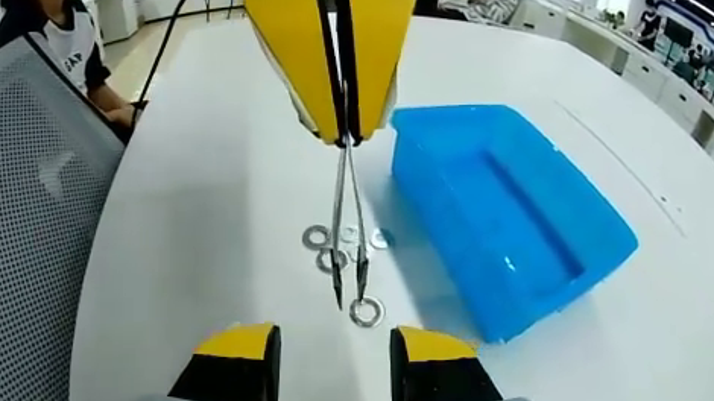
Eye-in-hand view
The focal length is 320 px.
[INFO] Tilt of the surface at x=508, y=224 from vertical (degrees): 89 deg
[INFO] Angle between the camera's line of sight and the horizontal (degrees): 45 deg
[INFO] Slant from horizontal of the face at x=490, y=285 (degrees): 87 deg
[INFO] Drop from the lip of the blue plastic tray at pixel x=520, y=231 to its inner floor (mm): 50mm
